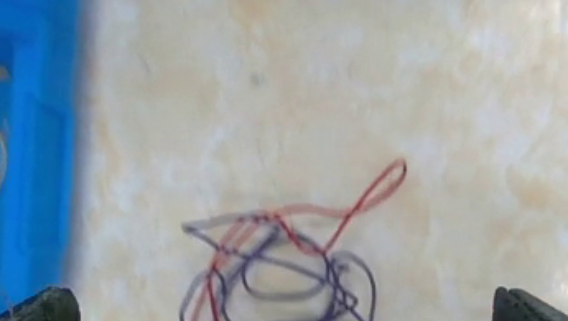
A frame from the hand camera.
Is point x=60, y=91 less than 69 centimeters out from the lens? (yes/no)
yes
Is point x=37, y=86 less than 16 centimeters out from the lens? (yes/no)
no
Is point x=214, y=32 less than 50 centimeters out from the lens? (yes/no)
yes
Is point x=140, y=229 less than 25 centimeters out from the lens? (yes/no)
no
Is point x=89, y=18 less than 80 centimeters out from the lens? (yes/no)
yes
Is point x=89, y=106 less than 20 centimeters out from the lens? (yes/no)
no
